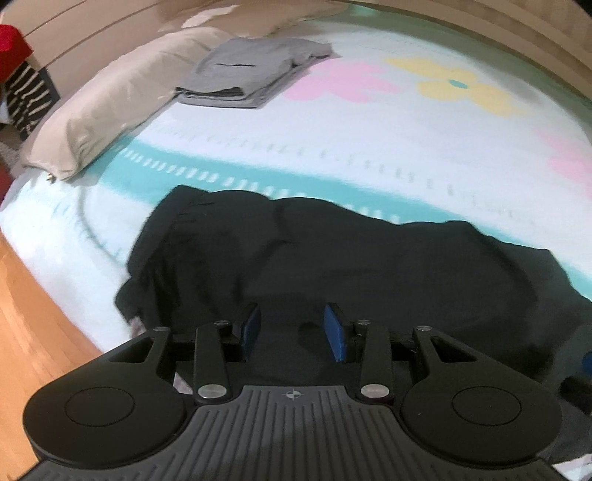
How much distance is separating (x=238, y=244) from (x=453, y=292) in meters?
0.175

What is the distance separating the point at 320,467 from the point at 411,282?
0.180 meters

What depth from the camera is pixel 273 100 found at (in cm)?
39.1

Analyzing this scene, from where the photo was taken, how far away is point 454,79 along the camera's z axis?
0.446 m

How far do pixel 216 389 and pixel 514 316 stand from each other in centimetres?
23.6

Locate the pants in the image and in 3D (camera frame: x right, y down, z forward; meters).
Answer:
(333, 259), at (0.029, 0.007, 0.208)

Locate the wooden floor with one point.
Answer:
(33, 315)

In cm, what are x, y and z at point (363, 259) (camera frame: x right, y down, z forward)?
(5.2, 0.7, 20.7)

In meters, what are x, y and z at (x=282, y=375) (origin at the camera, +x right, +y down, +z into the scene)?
(-0.009, 0.087, 0.178)

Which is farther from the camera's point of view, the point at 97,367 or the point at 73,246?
the point at 73,246

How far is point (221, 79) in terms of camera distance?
0.386 m

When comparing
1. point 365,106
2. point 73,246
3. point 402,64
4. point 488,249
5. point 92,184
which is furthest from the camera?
point 402,64

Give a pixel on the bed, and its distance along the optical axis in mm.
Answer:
[370, 148], 318 mm

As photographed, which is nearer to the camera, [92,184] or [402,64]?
[92,184]

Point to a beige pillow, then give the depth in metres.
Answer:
[118,111], 0.333 metres

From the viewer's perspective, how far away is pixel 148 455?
3.7cm

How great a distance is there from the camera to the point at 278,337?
0.189 meters

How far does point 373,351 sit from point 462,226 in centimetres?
19.9

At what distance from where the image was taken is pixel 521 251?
0.200 m

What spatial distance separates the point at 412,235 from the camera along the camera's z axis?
0.704 feet

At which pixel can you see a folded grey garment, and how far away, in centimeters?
(244,74), 38.5 centimeters

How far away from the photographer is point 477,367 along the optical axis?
6.3 cm
